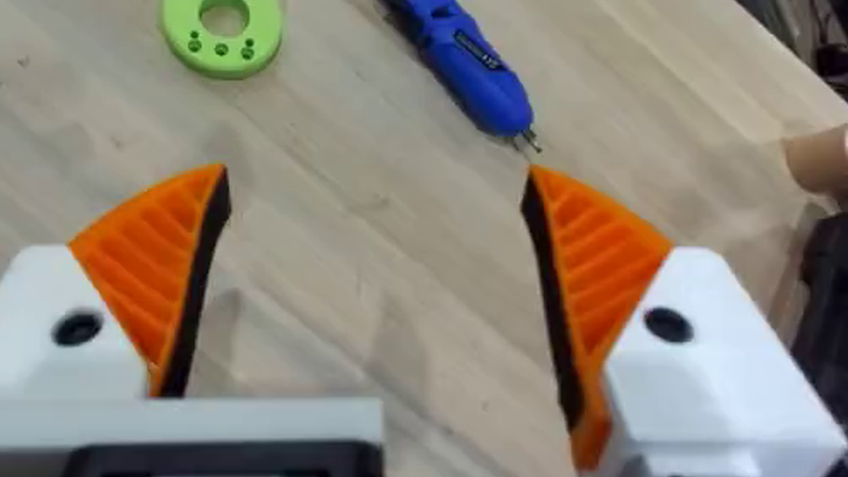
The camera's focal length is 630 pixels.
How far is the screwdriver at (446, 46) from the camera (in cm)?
50.6
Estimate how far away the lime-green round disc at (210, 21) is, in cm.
46.4
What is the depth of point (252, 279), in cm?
44.6
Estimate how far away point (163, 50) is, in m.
0.470
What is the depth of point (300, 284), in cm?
45.4
